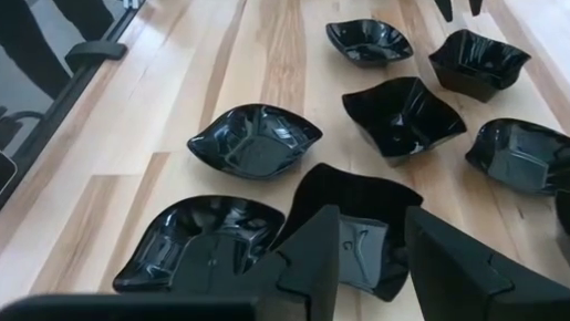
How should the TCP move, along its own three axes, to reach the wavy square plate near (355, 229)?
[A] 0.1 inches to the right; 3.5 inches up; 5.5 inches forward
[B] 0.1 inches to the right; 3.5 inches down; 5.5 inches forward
[B]

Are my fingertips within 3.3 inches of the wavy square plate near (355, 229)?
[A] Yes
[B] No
[B]

